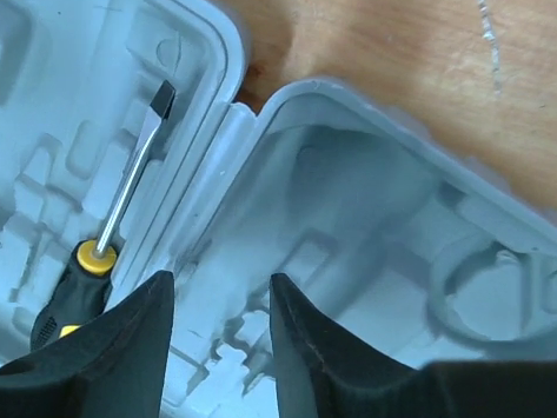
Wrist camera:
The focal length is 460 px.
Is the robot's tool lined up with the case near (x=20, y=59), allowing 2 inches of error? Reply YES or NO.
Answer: NO.
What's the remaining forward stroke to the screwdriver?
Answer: Roughly 0.5 inches.
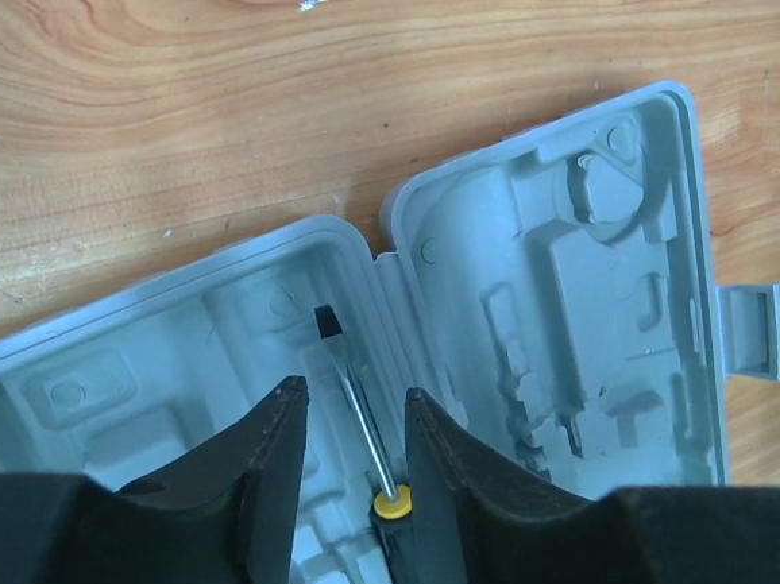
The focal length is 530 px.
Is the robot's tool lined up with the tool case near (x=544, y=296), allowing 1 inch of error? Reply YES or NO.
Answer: NO.
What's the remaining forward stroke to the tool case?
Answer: Roughly 2.1 inches.
